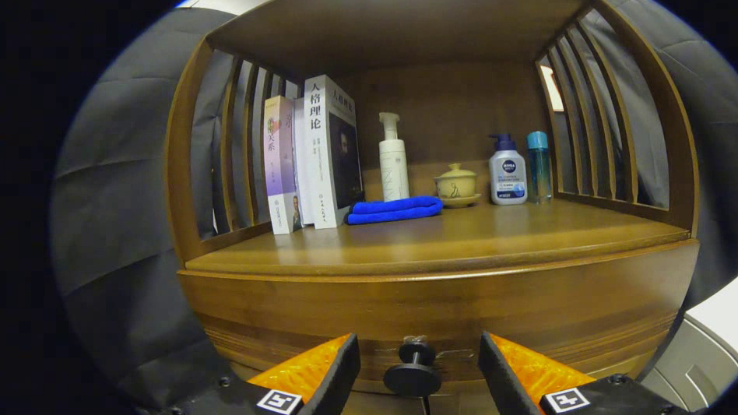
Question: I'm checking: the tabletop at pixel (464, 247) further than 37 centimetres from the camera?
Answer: No

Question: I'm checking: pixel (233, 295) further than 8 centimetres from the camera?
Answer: Yes

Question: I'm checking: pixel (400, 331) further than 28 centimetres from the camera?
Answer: No

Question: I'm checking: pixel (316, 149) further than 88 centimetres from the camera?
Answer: No

